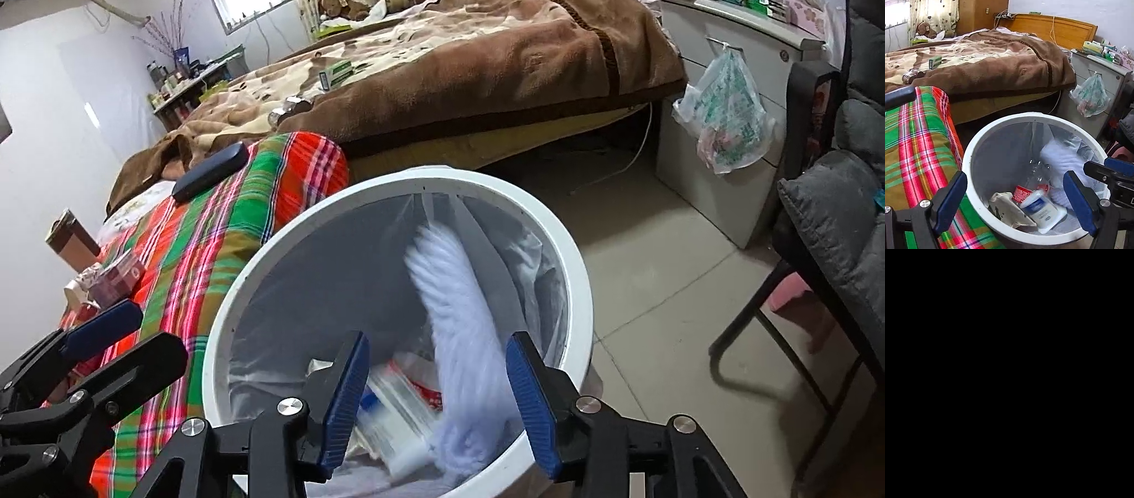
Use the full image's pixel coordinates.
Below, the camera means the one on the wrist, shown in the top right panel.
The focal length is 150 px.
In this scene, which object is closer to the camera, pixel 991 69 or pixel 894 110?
pixel 894 110

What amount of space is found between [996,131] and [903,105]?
0.829ft

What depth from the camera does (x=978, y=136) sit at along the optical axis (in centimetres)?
23.8

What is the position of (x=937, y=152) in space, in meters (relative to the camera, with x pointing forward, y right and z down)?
(0.208, -0.110, 0.041)

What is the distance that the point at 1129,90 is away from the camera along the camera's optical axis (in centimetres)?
45.7

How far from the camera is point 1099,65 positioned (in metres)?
0.72

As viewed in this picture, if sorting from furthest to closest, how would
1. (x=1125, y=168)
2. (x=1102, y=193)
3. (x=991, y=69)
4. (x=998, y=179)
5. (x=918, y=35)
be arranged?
1. (x=918, y=35)
2. (x=991, y=69)
3. (x=998, y=179)
4. (x=1102, y=193)
5. (x=1125, y=168)

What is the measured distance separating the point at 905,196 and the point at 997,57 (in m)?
0.86

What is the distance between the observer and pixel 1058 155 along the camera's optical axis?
28.4 cm

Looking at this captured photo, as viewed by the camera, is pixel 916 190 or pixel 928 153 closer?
pixel 916 190

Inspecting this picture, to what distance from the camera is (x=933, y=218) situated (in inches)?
2.40

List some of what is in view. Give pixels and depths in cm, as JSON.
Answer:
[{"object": "plaid cloth", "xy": [903, 146], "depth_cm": 20.5}, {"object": "brown blanket", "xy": [993, 68], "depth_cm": 67.1}, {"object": "white trash bin", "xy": [979, 146], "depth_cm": 23.1}, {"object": "dark case", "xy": [892, 98], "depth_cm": 29.4}, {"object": "hanging bag", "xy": [1090, 96], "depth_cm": 80.2}]

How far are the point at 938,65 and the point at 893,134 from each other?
64.3 centimetres

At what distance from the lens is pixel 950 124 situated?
17.11 inches

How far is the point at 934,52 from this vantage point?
1.03 metres

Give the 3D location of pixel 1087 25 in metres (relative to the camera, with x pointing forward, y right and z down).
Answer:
(0.944, 0.647, -0.858)

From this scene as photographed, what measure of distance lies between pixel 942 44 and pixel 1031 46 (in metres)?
1.07

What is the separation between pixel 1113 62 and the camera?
2.533 ft
